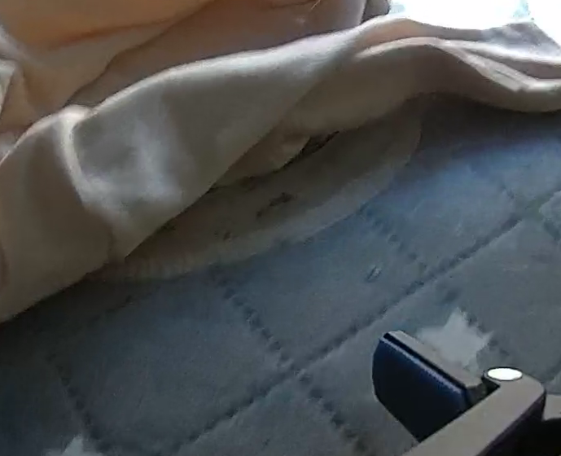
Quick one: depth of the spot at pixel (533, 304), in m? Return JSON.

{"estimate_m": 0.183}

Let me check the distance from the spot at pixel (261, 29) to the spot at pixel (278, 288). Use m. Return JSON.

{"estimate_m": 0.156}

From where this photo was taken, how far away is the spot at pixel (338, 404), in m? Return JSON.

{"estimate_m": 0.158}

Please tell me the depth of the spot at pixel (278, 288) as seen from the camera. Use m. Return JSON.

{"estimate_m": 0.185}

